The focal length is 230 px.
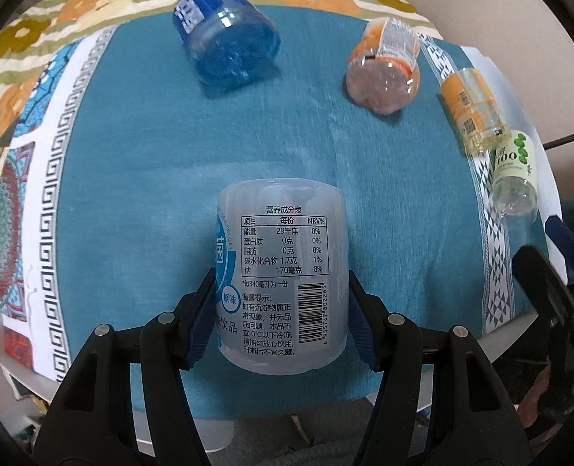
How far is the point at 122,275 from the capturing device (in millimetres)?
126

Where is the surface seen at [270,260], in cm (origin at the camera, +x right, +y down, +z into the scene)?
(-0.5, 0.9, 7.7)

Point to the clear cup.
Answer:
[282, 270]

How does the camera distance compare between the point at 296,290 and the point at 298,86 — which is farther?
the point at 298,86

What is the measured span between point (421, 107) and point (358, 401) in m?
0.27

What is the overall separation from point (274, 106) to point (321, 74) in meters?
0.06

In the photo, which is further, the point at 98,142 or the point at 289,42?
the point at 289,42

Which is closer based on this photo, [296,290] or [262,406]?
[296,290]

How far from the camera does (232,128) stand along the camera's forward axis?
0.483 feet

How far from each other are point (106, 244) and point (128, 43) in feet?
0.69

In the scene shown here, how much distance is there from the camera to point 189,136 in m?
0.14

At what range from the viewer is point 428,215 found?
16.6 centimetres

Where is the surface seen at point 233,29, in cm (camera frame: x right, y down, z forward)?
(-3.2, -12.1, 9.7)

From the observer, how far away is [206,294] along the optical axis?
3.48 inches

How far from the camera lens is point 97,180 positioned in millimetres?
128

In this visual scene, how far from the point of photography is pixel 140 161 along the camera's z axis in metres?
0.14

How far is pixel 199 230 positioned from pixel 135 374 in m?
0.12

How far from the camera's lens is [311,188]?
0.08 m
